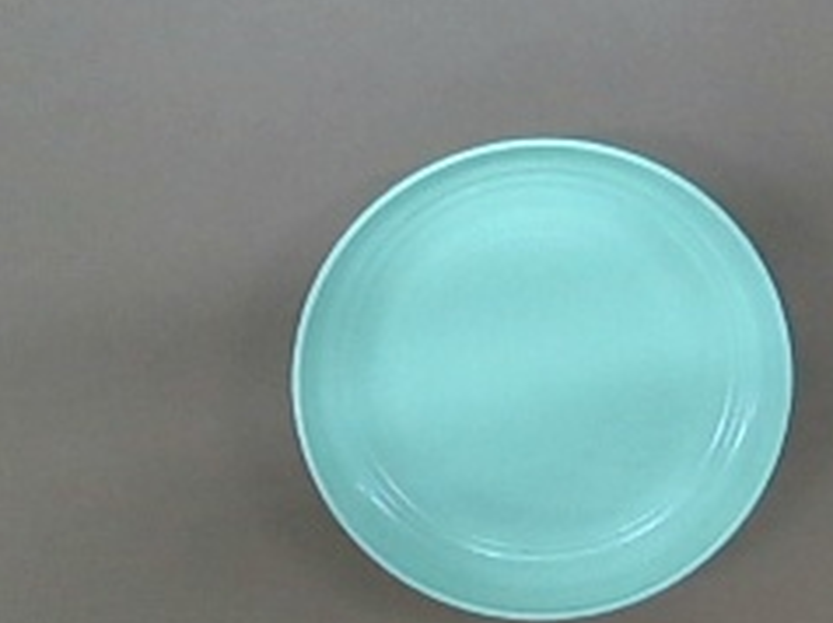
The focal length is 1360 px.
- Depth reading at the green plate at pixel [544, 337]?
(a) 0.904 meters (b) 0.555 meters
- b
- I'm wondering whether the green plate at pixel [544, 337] is less wide than 0.4 meters.
(a) Yes (b) No
- a
